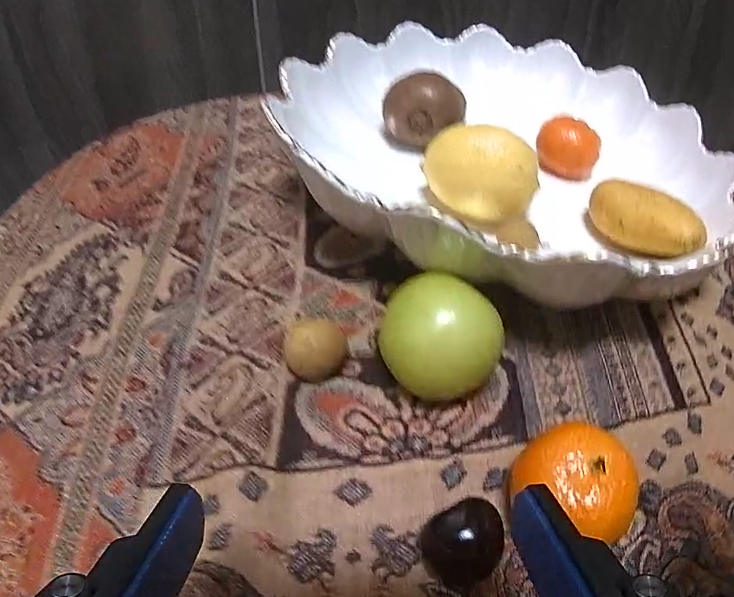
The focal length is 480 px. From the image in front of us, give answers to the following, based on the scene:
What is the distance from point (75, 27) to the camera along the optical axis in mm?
377

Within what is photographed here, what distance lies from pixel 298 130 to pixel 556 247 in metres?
0.155

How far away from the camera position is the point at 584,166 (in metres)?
0.288

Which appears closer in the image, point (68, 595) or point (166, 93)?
point (68, 595)

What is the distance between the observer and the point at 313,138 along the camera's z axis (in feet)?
0.888

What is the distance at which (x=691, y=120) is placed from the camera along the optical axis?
26.5 cm

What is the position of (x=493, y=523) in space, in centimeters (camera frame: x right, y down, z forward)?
(4.2, 7.1, 14.0)

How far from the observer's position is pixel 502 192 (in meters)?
0.233

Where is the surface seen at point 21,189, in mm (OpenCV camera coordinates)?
(-420, -149, 474)

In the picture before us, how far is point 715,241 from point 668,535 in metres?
0.146

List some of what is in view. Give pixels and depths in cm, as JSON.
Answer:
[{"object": "tan oval fruit", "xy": [646, 216], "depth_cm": 22.1}, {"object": "yellow fruit", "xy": [482, 169], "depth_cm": 23.0}, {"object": "green apple", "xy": [439, 335], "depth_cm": 17.1}, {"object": "white scalloped bowl", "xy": [662, 276], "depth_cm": 17.1}, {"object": "kiwi", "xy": [424, 109], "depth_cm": 28.5}, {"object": "small tan fruit", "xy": [313, 348], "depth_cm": 18.8}]

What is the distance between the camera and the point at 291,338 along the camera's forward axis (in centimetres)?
19.1

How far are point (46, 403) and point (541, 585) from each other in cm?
21.0

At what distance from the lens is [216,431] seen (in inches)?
6.99

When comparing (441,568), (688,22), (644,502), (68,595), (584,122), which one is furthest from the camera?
(688,22)

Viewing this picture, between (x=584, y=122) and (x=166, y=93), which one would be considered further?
(x=166, y=93)

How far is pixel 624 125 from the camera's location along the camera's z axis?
1.012ft

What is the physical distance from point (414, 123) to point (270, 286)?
0.466ft
